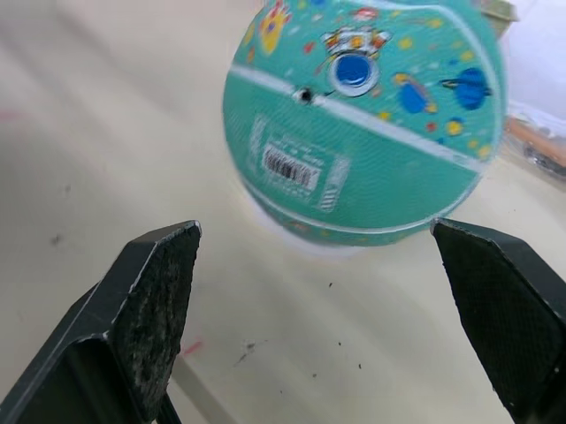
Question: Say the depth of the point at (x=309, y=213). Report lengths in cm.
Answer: around 18.3 cm

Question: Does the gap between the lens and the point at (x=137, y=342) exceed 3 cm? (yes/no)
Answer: yes

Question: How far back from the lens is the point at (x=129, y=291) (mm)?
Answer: around 61 mm

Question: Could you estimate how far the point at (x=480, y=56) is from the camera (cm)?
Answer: around 15.6 cm

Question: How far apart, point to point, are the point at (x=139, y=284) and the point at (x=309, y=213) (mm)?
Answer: around 127 mm

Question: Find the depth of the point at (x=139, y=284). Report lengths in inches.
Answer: around 2.5 in

